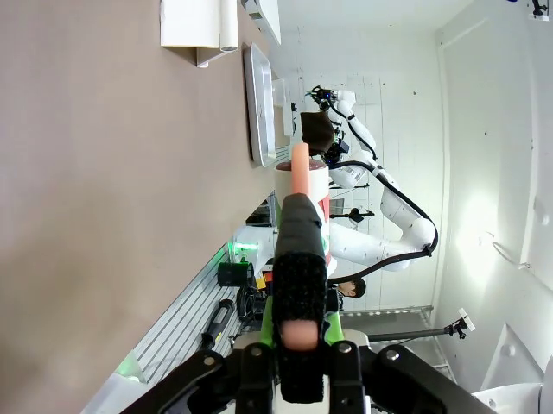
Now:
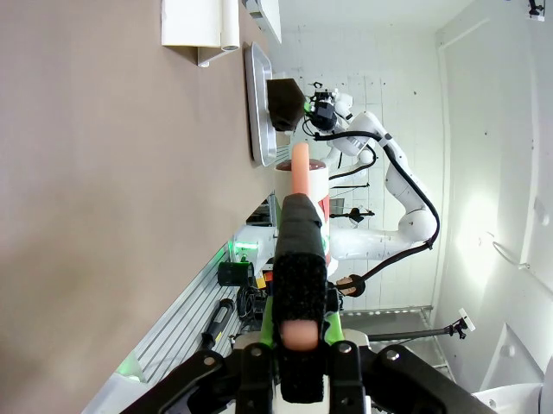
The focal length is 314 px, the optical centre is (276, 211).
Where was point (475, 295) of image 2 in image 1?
[475, 295]
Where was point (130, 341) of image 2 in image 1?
[130, 341]
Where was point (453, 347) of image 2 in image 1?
[453, 347]
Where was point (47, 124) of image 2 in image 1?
[46, 125]
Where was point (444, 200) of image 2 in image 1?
[444, 200]
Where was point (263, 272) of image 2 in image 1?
[263, 272]
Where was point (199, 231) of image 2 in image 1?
[198, 231]
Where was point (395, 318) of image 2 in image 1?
[395, 318]
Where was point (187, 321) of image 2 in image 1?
[186, 321]
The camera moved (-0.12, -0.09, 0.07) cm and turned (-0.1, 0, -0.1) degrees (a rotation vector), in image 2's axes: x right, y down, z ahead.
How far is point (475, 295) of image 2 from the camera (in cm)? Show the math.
In image 1: (475, 295)
Lens distortion: too large to triangulate
Estimated depth: about 273.2 cm
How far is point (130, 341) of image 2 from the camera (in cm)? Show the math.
In image 1: (130, 341)
Lens distortion: too large to triangulate
Estimated depth: about 28.6 cm
